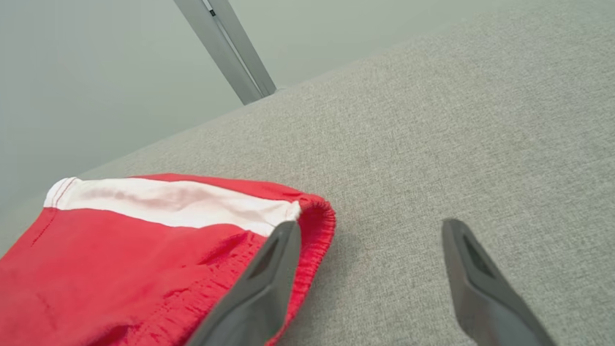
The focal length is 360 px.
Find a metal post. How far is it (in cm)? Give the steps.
Position in the image: (212, 20)
Edge pixels: (190, 25), (228, 0)
Apparent size = √((228 − 190)² + (25 − 0)²) = 45 px
Real size ≈ 7.1 cm
Distance from the camera = focal length × real size / apparent size = 360 × 7.1 / 45 = 56.8 cm
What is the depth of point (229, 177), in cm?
26.6
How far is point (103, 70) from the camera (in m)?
0.566
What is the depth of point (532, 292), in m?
0.147
